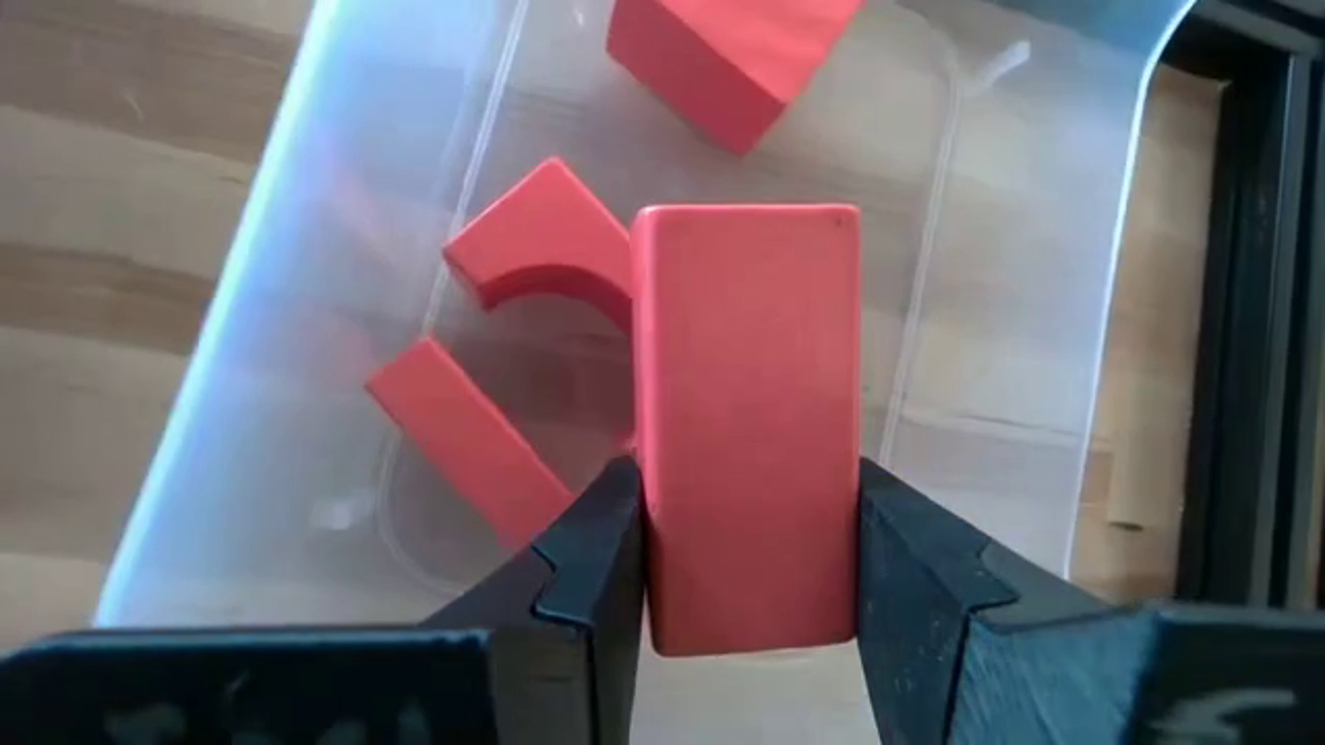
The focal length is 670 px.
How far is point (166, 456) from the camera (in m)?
0.137
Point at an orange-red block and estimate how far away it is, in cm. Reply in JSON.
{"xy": [448, 416], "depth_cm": 12.1}
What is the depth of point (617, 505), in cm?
8.7
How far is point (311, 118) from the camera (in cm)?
14.8
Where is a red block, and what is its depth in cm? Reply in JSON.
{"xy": [748, 270], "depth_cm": 8.8}
